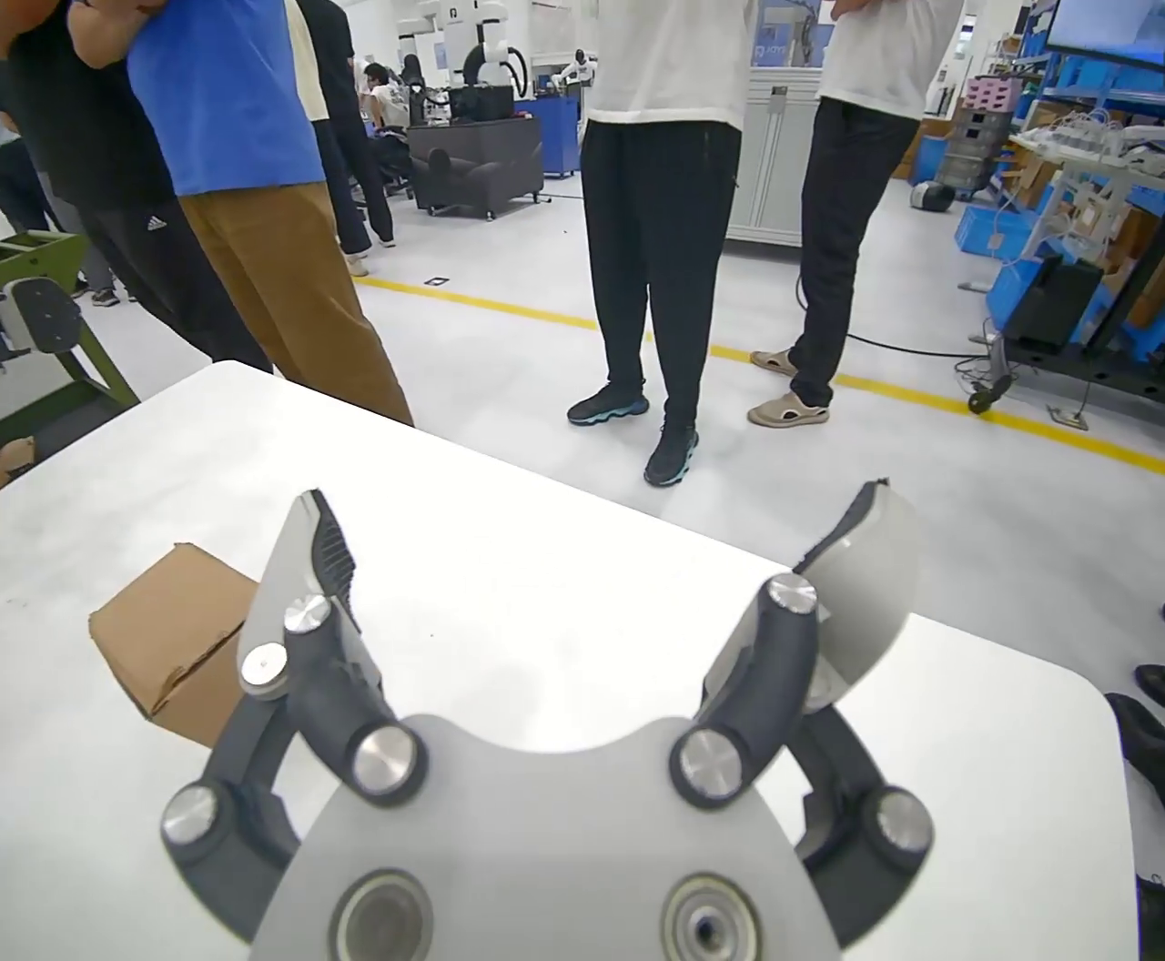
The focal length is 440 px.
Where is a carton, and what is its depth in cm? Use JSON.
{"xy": [177, 629], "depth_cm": 22.1}
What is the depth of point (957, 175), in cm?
380.3
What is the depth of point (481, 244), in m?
2.981
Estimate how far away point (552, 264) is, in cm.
263.7
